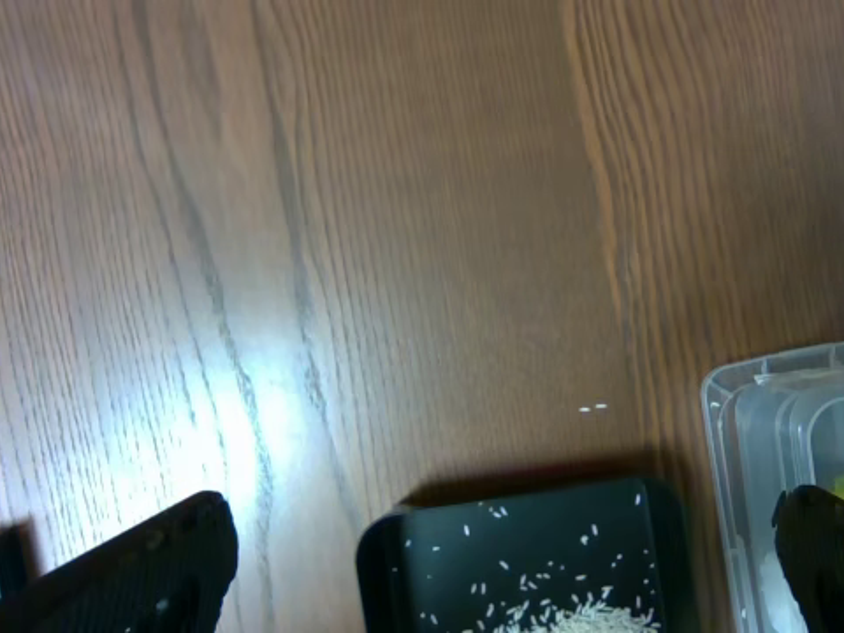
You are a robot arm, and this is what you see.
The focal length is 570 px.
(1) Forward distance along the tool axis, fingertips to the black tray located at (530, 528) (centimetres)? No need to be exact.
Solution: 20 centimetres ahead.
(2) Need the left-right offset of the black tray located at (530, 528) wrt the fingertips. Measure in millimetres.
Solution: About 19 millimetres right, I think.
